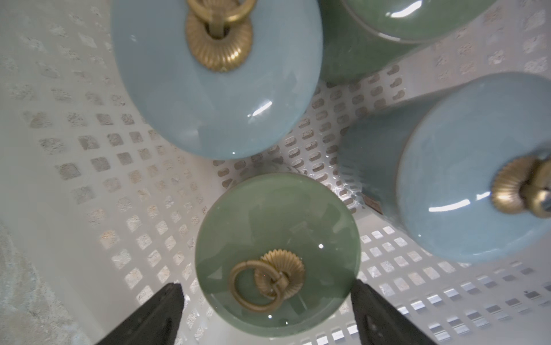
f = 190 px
### How far left or right should I steer the arm to line up with the pale blue tea canister @ x=448, y=158?
It's 7.7 cm to the right.

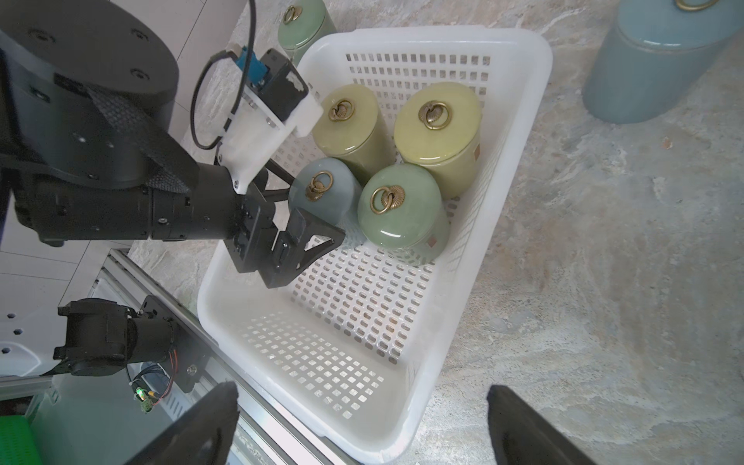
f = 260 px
### How far left or right should I steer the arm to line up with the green jar @ x=350, y=131?
It's 1.5 cm to the left.

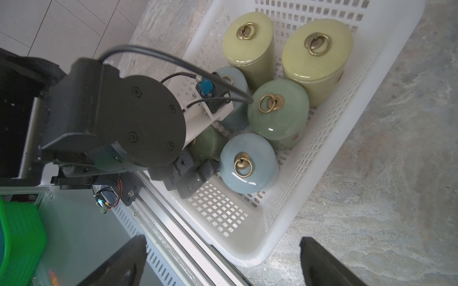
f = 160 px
### How far left or right should I steer the arm to line up with the basket @ x=242, y=223?
It's 3.0 cm to the right.

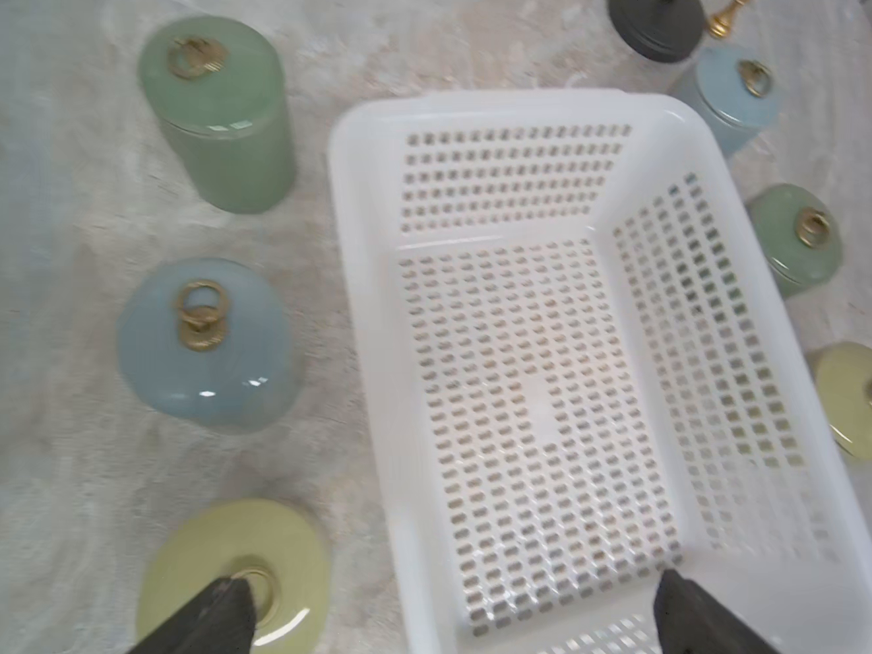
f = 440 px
### How far left or right should I steer the arm to line up with the white perforated basket @ x=603, y=441?
It's 11.0 cm to the right.

